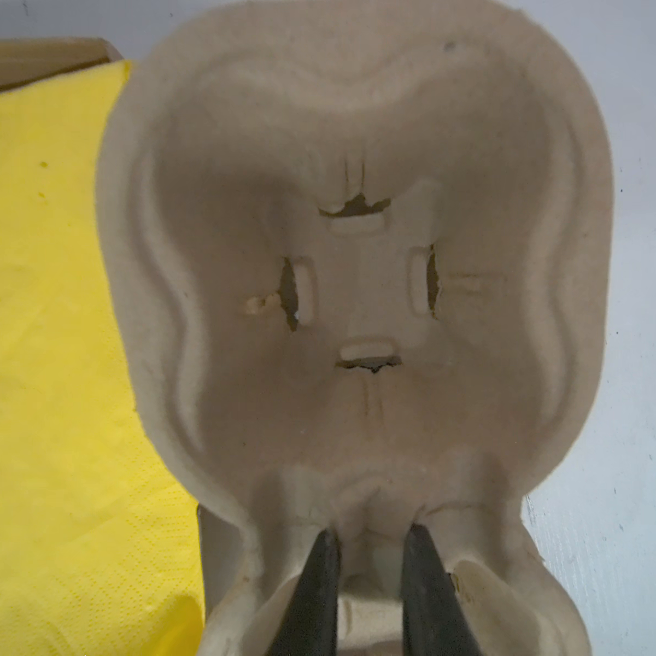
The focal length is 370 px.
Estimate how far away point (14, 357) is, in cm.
13.2
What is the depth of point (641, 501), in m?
0.19
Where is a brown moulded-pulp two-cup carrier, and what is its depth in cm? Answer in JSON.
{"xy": [356, 176], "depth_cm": 10.4}
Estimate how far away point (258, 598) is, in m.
0.09
